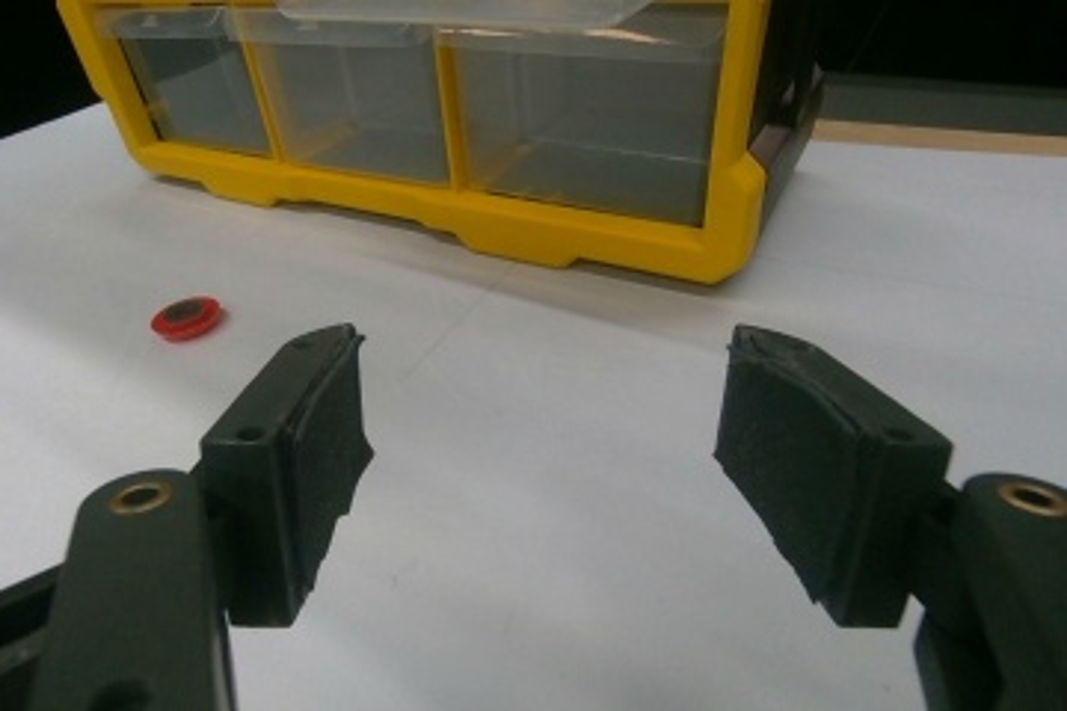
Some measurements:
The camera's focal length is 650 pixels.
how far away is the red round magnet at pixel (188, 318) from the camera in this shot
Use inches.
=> Approximately 10.9 inches.
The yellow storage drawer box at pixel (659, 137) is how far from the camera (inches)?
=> Looks like 9.5 inches.
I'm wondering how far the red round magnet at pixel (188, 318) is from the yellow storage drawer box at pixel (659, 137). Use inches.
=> Looks like 8.2 inches.
